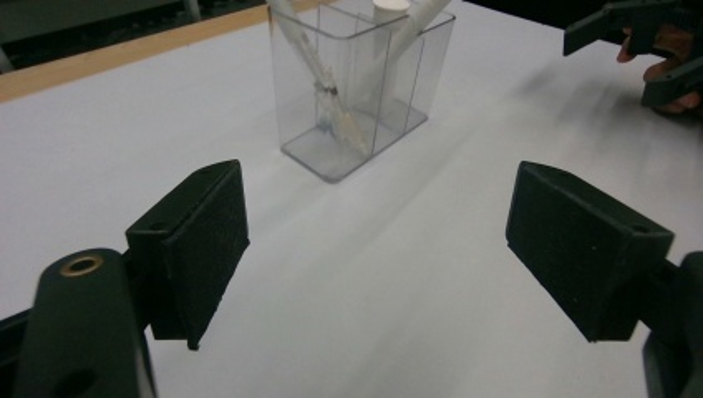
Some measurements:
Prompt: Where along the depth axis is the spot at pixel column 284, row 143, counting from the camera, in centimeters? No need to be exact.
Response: roughly 27 cm

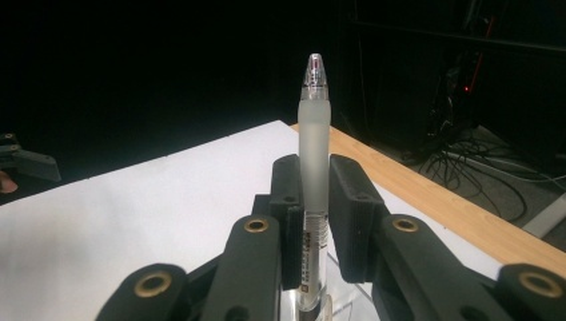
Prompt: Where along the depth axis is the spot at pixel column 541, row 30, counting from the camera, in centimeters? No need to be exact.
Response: roughly 150 cm

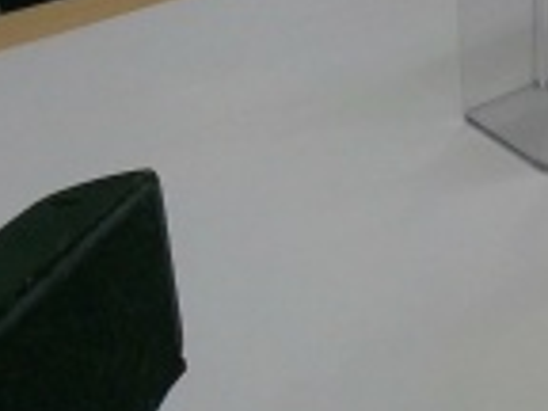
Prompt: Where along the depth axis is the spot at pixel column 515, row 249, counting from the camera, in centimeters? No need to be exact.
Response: roughly 27 cm

